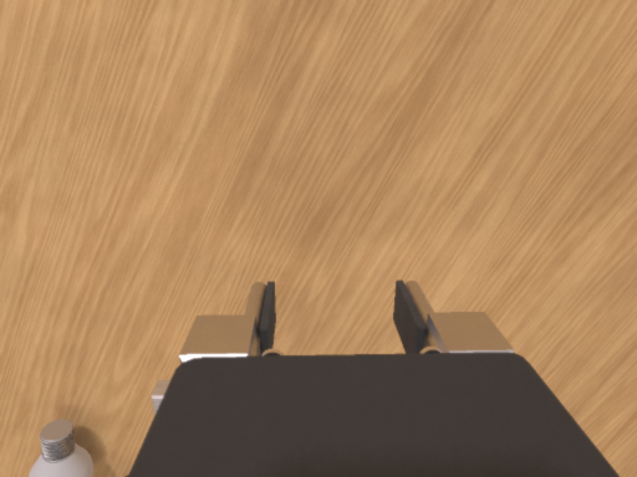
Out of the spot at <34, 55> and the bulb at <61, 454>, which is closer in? Out of the spot at <34, 55> and the bulb at <61, 454>, closest to the camera is the spot at <34, 55>.
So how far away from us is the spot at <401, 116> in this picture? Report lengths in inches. Seen from the camera, the spot at <401, 116> lies at a depth of 6.7 in.
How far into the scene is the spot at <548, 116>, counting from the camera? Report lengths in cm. The camera sees the spot at <548, 116> at a depth of 17.7 cm.
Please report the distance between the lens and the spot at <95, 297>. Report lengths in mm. From the lens, the spot at <95, 297> is about 188 mm away.
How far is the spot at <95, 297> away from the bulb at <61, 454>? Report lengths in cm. Between the spot at <95, 297> and the bulb at <61, 454>, the distance is 7.9 cm.
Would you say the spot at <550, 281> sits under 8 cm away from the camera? No
